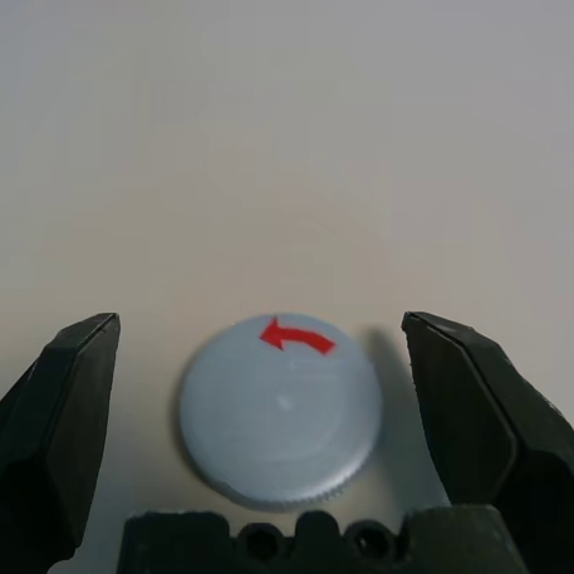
depth at the round grey cap: 5in
width across the round grey cap: 2in
